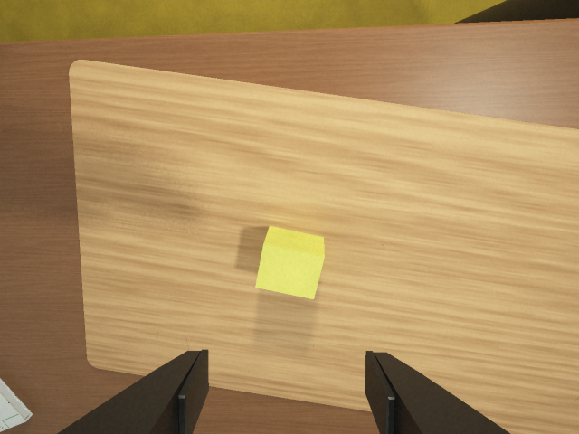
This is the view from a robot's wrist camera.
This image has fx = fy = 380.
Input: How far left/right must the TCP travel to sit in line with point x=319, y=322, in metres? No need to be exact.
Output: 0.03 m to the right.
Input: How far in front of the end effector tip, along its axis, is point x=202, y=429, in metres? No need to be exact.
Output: Close to 0.24 m.
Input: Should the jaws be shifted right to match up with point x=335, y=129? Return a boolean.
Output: True
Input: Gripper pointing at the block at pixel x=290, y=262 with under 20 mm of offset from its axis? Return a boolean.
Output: True
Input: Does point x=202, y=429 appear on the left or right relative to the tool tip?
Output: My answer: left.
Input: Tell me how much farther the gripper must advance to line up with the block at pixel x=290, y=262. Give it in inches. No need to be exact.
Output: Close to 6 in.
